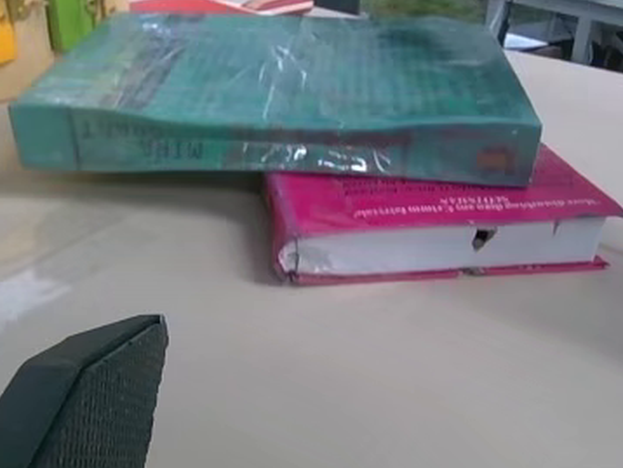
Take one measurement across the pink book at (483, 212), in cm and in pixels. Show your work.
Actual size ≈ 15.4 cm
Opposite edges: (275, 225), (618, 205)
Size in the image = √((618 − 275)² + (225 − 205)²) = 344 px
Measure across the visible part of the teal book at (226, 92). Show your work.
Actual size ≈ 23.8 cm
Opposite edges: (32, 86), (530, 103)
Size in the image = √((530 − 32)² + (103 − 86)²) = 498 px
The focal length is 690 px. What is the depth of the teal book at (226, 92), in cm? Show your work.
Depth = focal length × actual size ÷ size in the image = 690 × 23.8 ÷ 498 = 33.0 cm
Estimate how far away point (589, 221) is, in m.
0.30
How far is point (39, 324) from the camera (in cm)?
24.2
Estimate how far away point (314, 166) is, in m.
0.31
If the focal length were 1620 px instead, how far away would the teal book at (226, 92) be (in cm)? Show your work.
Depth = focal length × actual size ÷ size in the image = 1620 × 23.8 ÷ 498 = 77.4 cm
